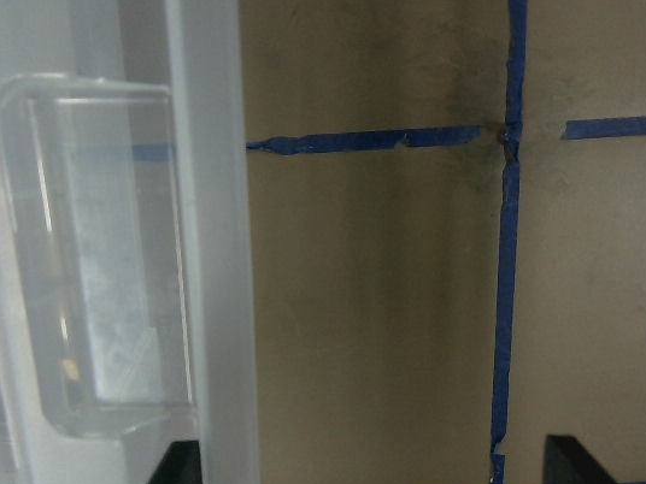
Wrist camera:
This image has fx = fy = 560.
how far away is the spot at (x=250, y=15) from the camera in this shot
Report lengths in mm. Depth: 284 mm.
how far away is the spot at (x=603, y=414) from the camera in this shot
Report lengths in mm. Depth: 352 mm.
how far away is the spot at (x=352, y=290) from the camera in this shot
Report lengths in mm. Depth: 325 mm.
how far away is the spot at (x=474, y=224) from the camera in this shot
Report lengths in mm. Depth: 316 mm.
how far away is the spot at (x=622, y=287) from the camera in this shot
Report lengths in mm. Depth: 328 mm.
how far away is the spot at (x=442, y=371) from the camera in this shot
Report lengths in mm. Depth: 341 mm.
